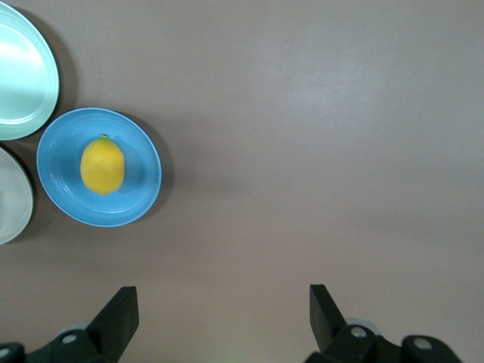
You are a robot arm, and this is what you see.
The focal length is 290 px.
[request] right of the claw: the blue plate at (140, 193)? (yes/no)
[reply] No.
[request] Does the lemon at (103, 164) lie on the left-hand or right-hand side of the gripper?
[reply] Left.
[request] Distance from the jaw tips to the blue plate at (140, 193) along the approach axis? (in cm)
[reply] Roughly 33.4 centimeters.
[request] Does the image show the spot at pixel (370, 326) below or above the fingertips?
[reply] Below.
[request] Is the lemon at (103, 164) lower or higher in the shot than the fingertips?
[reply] Higher.
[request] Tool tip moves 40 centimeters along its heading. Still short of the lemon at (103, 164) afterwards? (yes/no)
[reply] No.
